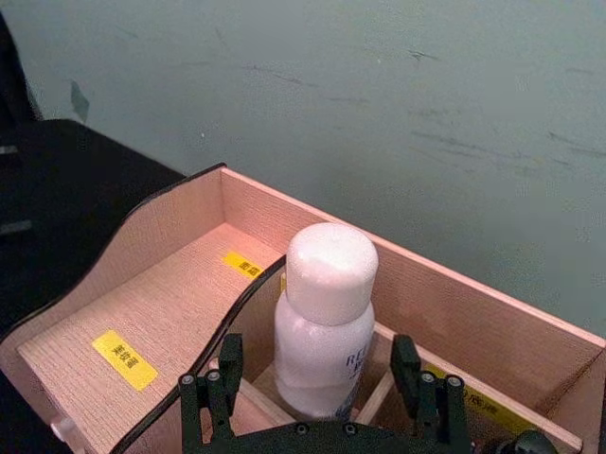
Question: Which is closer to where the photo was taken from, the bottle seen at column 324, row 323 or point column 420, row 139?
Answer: The bottle seen at column 324, row 323

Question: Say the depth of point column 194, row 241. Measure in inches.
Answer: 12.2 inches

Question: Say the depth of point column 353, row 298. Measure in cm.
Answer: 13.8 centimetres

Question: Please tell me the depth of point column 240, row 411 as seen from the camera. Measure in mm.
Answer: 199 millimetres

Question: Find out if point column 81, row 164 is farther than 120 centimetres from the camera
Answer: No

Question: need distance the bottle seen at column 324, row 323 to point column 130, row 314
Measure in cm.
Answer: 16.1 centimetres

